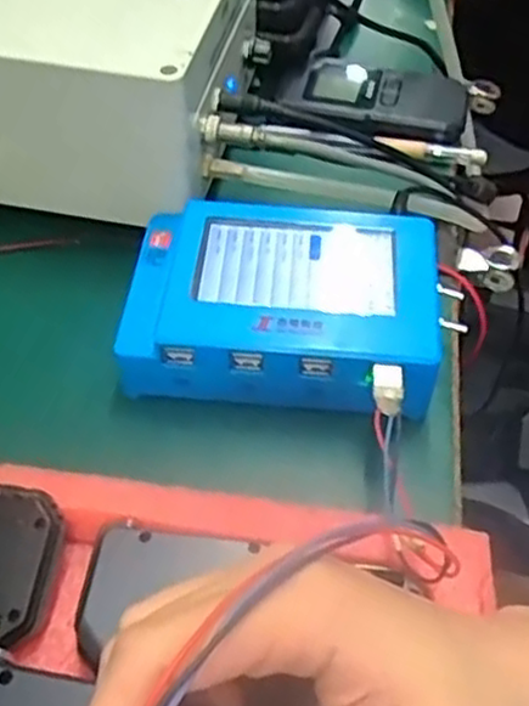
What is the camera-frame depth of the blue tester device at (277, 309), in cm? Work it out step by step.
Edges: (124, 303), (441, 328)
Physical size parallel to the image plane ≈ 14.7 cm
Size in pixels = sqrt((441 - 124)^2 + (328 - 303)^2) = 318 px
Focal length ≈ 820 px
Distance from the camera = focal length * physical size / size in pixels = 820 * 14.7 / 318 = 37.9 cm
